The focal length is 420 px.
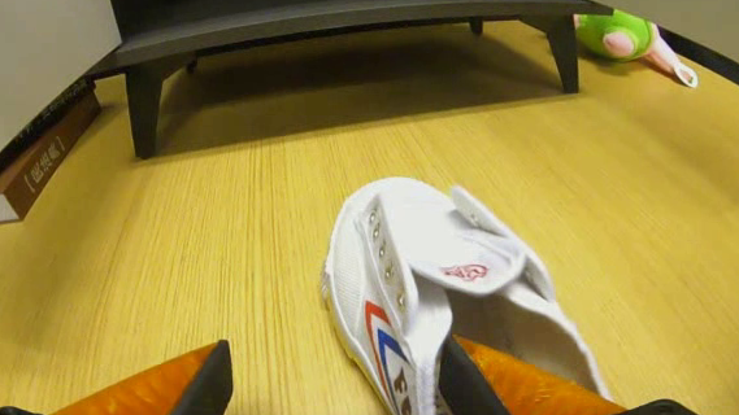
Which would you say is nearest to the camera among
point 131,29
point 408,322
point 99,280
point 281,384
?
point 408,322

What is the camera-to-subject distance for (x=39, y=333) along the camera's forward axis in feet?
0.640

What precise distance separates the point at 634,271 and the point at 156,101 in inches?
15.60

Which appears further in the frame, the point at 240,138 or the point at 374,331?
the point at 240,138

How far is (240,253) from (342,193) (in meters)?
0.087

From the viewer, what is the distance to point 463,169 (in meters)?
0.305

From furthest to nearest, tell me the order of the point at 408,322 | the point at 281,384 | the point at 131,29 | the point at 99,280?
the point at 131,29, the point at 99,280, the point at 281,384, the point at 408,322

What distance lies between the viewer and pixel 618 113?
353 mm

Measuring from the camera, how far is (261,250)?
0.255 metres

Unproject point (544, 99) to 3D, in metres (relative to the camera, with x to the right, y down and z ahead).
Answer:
(0.179, -0.121, 0.381)

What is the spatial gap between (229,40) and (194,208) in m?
0.145

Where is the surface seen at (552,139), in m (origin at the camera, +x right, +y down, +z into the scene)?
(0.157, -0.063, 0.326)

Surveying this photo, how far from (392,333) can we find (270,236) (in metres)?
0.138

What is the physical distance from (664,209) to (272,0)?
390 millimetres

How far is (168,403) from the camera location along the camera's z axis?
10.0 cm

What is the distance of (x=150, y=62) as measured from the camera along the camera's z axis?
0.285 metres

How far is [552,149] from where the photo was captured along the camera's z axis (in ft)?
1.028

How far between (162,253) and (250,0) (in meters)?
0.285

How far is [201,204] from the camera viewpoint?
0.295 m

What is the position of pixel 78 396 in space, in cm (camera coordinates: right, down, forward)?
(-15.7, 12.5, 16.6)

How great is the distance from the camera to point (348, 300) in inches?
7.25

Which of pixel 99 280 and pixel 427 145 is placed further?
pixel 427 145

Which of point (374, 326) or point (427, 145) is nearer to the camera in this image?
point (374, 326)
